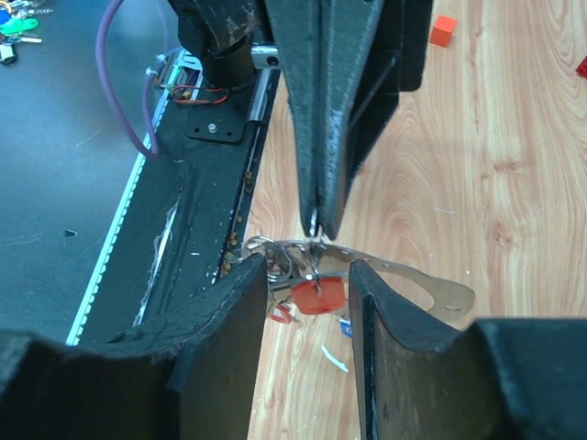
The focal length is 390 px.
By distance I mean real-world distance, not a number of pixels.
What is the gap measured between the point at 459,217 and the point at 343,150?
12.95 inches

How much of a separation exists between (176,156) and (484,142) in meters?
0.364

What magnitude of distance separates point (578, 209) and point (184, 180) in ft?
1.440

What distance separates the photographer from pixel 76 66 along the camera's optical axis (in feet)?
1.784

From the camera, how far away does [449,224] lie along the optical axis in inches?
16.23

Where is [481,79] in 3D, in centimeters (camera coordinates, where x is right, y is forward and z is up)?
(24.2, 48.4, 18.1)

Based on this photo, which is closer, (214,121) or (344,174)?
(344,174)

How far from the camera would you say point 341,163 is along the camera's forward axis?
5.10 inches

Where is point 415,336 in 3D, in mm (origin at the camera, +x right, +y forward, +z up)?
(23, 72, -22)

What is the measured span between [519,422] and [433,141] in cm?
46.4

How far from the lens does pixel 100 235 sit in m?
0.442

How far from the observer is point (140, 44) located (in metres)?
0.551

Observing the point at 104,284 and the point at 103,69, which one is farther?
the point at 104,284

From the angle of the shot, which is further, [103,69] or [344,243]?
[344,243]

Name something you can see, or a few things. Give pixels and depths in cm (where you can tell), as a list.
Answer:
- keyring (419, 283)
- orange cube (441, 29): 49.5 cm

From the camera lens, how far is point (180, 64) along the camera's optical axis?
531mm

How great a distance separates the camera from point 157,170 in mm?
467

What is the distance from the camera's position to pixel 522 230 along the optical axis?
0.401 metres
